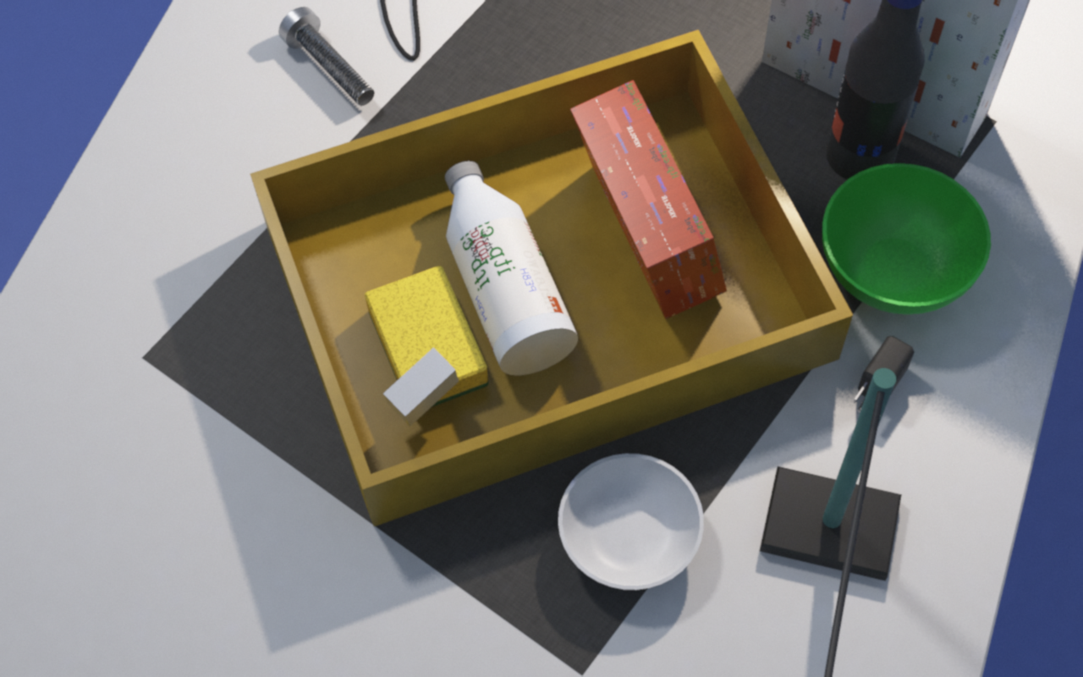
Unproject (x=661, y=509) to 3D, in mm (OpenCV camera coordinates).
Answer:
(93, 133, 1267)

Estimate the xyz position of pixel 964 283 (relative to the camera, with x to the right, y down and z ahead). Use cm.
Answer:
(34.4, -4.4, 132.6)

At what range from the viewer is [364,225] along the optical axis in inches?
54.98

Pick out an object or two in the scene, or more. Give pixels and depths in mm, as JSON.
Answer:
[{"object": "bottle", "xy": [506, 276], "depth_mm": 1294}, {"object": "block", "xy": [421, 387], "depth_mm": 1253}]

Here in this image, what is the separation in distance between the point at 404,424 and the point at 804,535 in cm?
32.7

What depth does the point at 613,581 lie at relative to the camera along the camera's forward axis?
1.23 metres

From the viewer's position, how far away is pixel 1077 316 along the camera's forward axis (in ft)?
7.05

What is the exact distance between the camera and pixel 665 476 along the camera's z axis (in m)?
1.26

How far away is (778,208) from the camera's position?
1.32m

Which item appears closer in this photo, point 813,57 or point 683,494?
point 683,494

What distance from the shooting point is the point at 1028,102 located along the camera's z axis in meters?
1.45

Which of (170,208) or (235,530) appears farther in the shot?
(170,208)

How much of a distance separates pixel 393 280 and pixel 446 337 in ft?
0.30

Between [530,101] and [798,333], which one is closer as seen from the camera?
[798,333]

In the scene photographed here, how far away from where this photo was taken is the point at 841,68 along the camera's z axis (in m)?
1.42

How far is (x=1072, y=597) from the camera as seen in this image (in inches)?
77.54

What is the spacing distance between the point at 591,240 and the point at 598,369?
12.2 cm

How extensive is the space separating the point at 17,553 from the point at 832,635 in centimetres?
65.0
